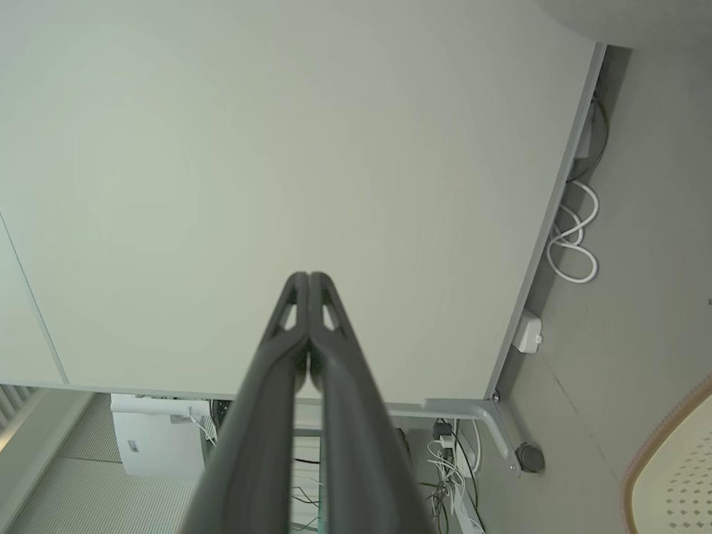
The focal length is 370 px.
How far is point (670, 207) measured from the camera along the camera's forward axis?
0.585m

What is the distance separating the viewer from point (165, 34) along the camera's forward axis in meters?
0.553

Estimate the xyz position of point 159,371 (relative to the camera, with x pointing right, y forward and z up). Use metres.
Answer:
(-0.528, 0.922, -0.284)

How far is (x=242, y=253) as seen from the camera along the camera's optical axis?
2.503 feet

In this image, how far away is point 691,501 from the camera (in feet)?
1.441

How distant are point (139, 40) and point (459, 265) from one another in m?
0.742

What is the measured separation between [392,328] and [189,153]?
1.951ft

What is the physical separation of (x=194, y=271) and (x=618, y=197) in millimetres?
844

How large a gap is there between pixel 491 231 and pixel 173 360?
82.9 centimetres

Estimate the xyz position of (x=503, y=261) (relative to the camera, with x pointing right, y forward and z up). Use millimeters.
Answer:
(315, 819, 13)

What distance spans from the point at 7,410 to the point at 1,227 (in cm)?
222.1

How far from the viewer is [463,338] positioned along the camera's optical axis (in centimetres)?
92.4

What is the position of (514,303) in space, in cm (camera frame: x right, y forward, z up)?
(36.2, 88.0, -8.4)

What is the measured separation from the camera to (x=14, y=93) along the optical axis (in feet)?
1.843

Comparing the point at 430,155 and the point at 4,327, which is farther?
the point at 4,327

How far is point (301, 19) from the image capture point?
1.858ft

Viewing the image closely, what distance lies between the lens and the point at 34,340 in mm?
840

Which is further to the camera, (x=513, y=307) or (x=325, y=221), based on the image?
(x=513, y=307)

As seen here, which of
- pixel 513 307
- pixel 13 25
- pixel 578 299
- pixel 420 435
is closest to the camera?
pixel 13 25

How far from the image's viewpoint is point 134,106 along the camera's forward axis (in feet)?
1.970

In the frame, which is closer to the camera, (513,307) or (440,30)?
(440,30)

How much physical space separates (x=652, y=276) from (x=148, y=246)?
3.049ft

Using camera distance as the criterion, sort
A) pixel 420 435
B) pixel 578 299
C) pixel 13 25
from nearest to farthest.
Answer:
1. pixel 13 25
2. pixel 578 299
3. pixel 420 435
